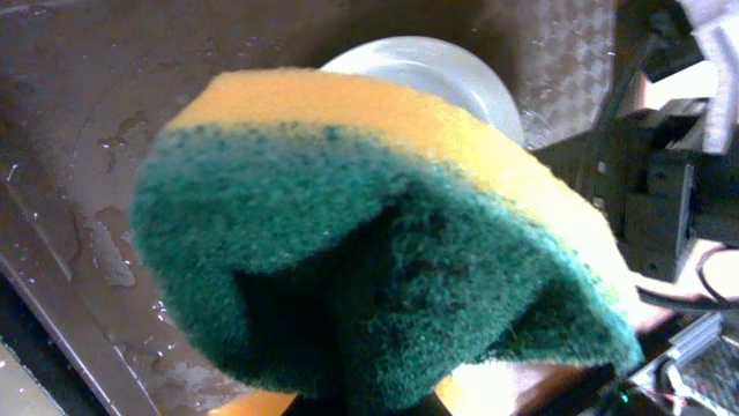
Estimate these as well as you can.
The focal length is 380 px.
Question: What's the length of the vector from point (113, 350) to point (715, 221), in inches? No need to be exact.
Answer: 12 in

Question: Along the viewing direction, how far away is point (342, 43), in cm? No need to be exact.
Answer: 21 cm

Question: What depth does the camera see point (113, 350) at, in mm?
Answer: 207 mm

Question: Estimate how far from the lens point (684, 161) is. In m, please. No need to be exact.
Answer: 0.16 m

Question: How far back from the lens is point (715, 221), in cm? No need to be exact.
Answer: 17 cm

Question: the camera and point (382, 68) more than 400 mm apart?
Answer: no

